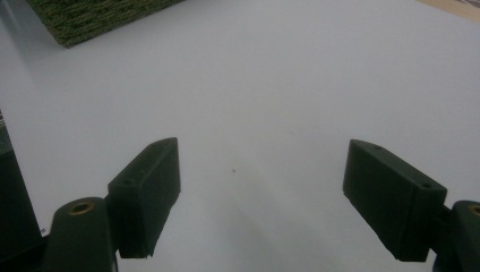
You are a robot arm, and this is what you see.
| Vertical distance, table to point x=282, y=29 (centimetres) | 0.0 |
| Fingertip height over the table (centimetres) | 8.1 |
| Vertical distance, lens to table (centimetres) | 17.6 |
